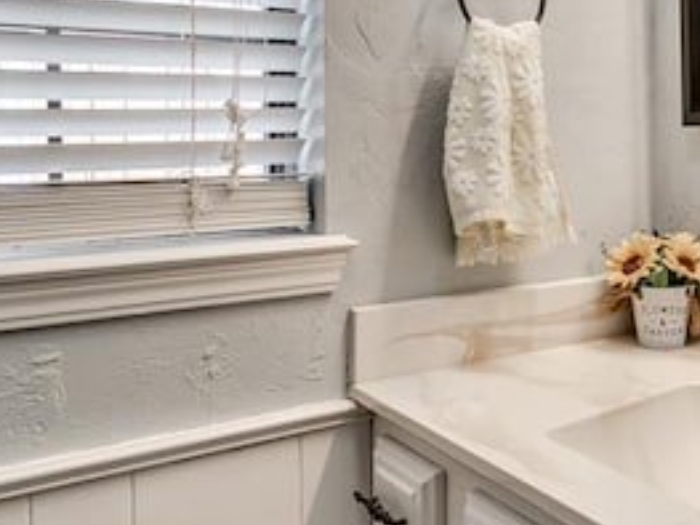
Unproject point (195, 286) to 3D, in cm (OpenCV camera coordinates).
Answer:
(-16, 2, 104)

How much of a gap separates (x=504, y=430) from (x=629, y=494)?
0.20 m

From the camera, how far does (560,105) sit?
1214 mm

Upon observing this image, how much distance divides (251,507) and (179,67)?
0.52 meters

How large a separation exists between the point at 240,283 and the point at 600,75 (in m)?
0.62

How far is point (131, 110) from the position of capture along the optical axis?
3.35 feet

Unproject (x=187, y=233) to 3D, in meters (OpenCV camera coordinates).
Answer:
(-0.18, -0.04, 1.06)

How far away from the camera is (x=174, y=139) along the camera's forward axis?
3.42 ft

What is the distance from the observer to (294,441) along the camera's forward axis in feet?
3.62

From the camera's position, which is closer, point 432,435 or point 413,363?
point 432,435

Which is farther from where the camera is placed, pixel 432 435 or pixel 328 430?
pixel 328 430

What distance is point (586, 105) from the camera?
4.06ft

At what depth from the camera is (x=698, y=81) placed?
117cm

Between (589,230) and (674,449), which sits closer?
(674,449)

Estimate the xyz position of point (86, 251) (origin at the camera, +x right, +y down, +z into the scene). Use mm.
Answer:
(-277, -19, 1025)

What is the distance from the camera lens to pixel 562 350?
1.22m

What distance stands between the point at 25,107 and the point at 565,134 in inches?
27.5

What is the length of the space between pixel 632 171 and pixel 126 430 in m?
0.79

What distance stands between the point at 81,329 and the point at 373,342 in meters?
0.33

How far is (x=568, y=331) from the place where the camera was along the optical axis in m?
1.24

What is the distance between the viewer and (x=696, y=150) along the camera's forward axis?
4.02 ft
